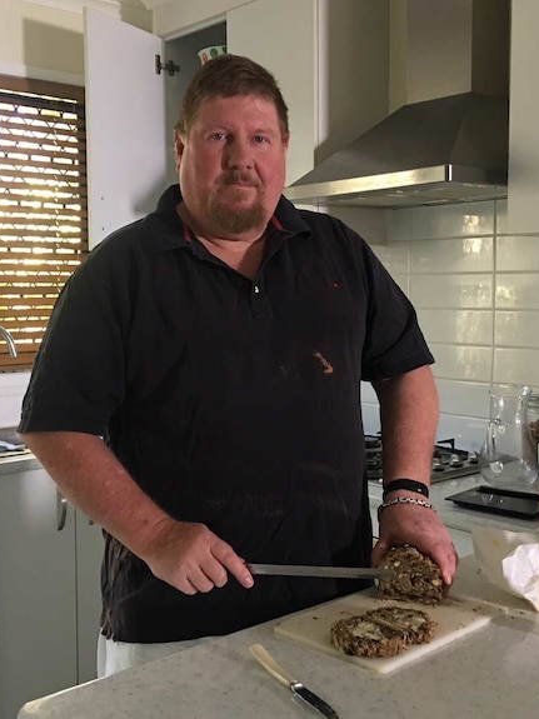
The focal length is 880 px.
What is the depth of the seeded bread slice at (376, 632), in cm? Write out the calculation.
Opposite edges: (334, 646), (430, 619)
Actual size ~ 12.2 cm
Size in pixels = sqrt((430 - 334)**2 + (646 - 619)**2) = 100 px
Distance from the camera = focal length * actual size / size in pixels = 880 * 12.2 / 100 = 107.4 cm
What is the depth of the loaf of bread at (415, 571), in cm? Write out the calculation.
Opposite edges: (376, 584), (445, 584)
Actual size ~ 9.8 cm
Size in pixels = 445 - 376 = 69 px
Distance from the camera = focal length * actual size / size in pixels = 880 * 9.8 / 69 = 125.0 cm
